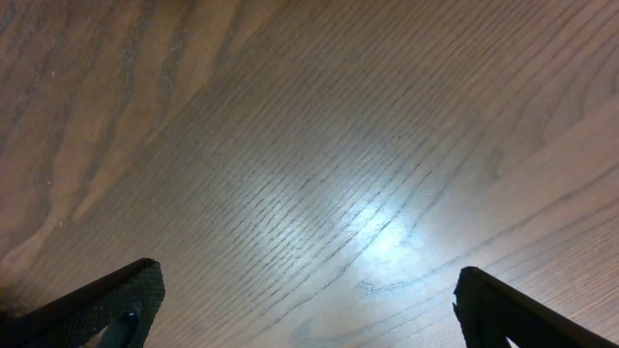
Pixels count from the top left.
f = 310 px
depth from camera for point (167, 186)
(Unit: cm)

About 20.3 cm.

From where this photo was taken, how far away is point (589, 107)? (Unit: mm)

About 199 mm.

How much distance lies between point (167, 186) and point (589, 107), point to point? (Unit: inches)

About 10.8 in.

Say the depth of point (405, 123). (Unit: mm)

About 196 mm.

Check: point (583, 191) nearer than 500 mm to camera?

Yep.

